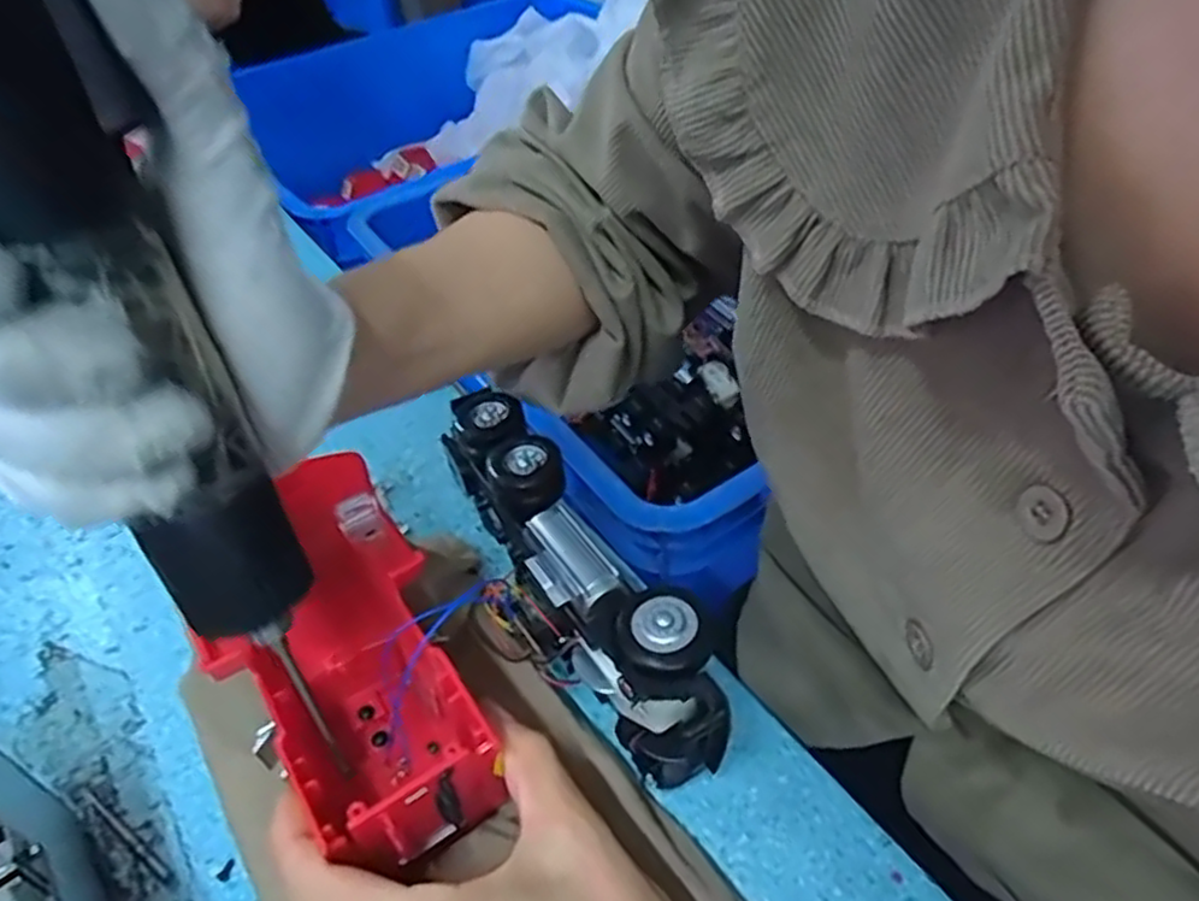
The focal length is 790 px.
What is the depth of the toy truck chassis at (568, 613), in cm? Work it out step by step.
Edge pixels: (446, 432), (724, 753)
Real size ~ 18.2 cm
Apparent size = sqrt((724 - 446)**2 + (753 - 432)**2) = 425 px
Distance = focal length * real size / apparent size = 790 * 18.2 / 425 = 33.8 cm
